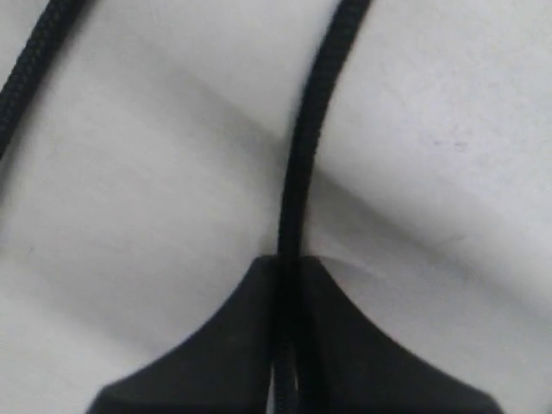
Q1. From the camera, how far is pixel x=517, y=22? Report lengths in millimeters.
A1. 100 millimeters

Q2. From the camera, how far is pixel x=529, y=111? Report lengths in millimeters.
A2. 106 millimeters

Q3. From the camera, how far is pixel x=35, y=305? Report lengths in millimeters.
A3. 140 millimeters

Q4. From the camera, how far is pixel x=335, y=218? Report lengths in millimeters.
A4. 119 millimeters

Q5. From the camera, how far is pixel x=532, y=43? Report lengths in millimeters.
A5. 101 millimeters

